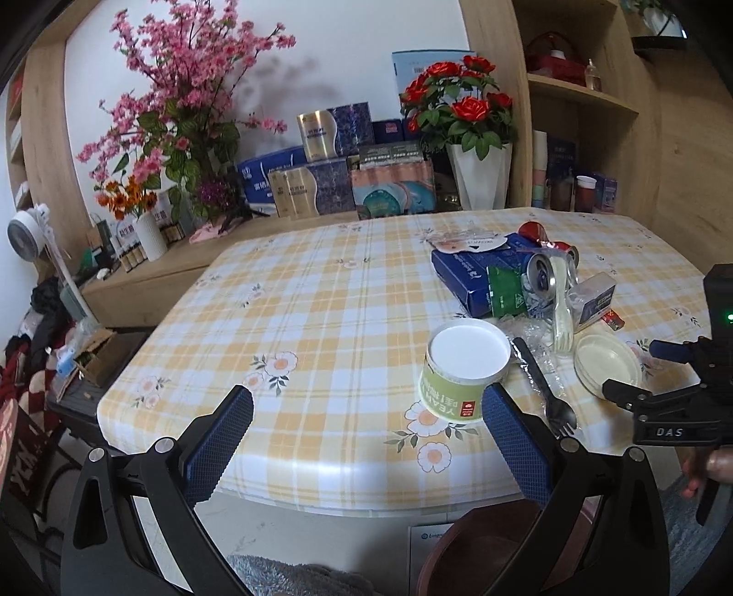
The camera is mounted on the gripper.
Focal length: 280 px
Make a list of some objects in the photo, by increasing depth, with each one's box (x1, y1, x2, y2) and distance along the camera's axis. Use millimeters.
black plastic fork: [514, 337, 577, 438]; 179 mm
green snack packet: [487, 266, 526, 318]; 273 mm
blue cardboard box: [431, 233, 547, 318]; 319 mm
red artificial flower: [425, 61, 462, 77]; 413 mm
red artificial flower: [452, 97, 489, 122]; 437 mm
red artificial flower: [487, 93, 513, 109]; 483 mm
red artificial flower: [402, 88, 427, 104]; 505 mm
white flower vase: [448, 144, 512, 210]; 601 mm
blue cardboard box: [237, 146, 307, 215]; 859 mm
white flower vase: [133, 211, 168, 261]; 873 mm

